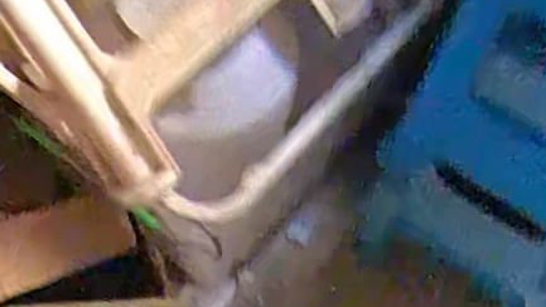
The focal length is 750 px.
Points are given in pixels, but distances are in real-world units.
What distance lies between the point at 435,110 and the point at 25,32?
1.729 ft

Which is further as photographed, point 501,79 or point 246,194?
point 246,194

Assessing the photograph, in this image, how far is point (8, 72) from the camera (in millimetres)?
1046

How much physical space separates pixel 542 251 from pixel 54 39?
718mm

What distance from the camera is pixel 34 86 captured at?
100.9cm

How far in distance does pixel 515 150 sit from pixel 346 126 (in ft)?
0.832

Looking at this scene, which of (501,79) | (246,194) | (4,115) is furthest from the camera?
(4,115)

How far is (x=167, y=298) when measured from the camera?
3.387 feet

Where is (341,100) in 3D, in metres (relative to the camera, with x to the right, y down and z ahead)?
(0.096, -0.076, 1.091)

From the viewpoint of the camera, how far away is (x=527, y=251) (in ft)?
3.550

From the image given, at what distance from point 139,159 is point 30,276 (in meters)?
0.272

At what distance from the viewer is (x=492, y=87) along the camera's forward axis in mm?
908

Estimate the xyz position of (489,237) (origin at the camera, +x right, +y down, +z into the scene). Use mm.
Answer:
(312, 122, 1096)

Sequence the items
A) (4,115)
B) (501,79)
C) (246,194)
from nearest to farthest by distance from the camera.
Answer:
(501,79), (246,194), (4,115)

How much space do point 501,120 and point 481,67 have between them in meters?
0.086

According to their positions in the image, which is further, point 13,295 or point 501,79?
point 13,295

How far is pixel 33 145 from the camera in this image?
3.633 ft

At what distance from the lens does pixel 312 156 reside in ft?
3.924

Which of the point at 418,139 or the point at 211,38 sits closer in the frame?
the point at 211,38

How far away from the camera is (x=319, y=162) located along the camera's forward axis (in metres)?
1.195

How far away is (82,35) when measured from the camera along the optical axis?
34.04 inches

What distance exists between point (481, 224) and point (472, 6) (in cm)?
36.5

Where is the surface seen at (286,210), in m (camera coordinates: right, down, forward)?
(0.023, 0.098, 1.269)
